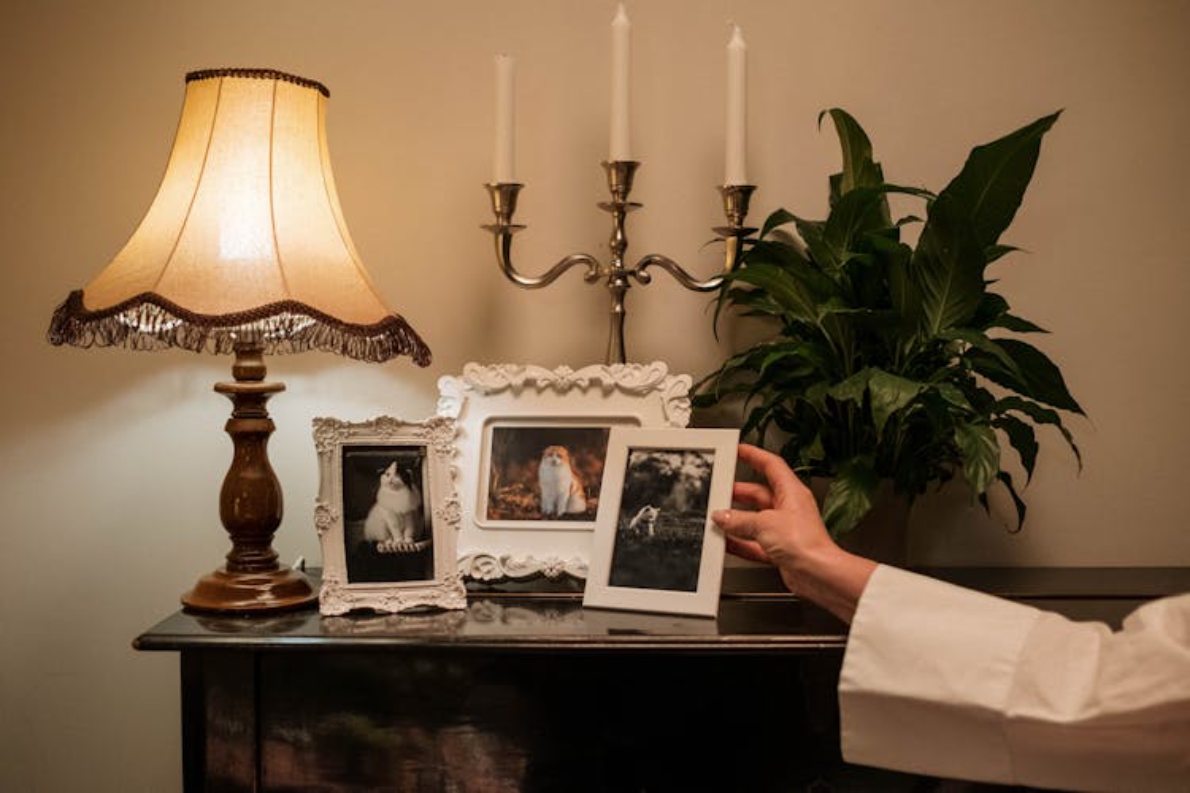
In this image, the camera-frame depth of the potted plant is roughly 1.55 m.
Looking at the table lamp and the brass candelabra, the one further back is the brass candelabra.
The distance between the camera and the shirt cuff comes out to 1.31 m.
